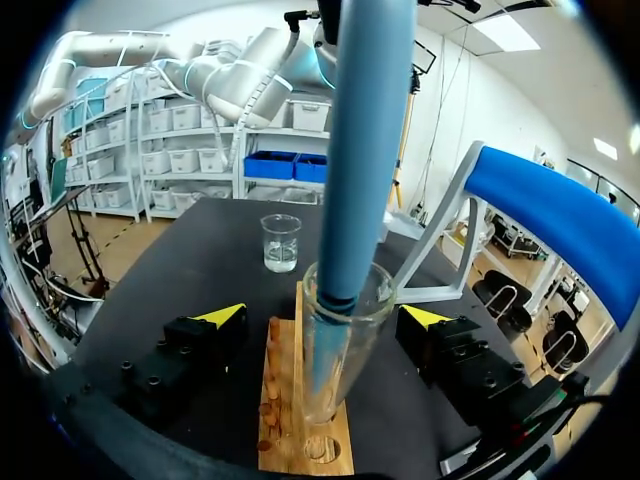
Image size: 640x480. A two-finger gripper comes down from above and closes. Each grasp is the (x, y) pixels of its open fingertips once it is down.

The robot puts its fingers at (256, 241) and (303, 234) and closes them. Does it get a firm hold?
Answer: Yes

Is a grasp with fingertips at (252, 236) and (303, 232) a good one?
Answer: Yes

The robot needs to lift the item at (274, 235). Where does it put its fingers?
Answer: [[254, 238], [305, 239]]

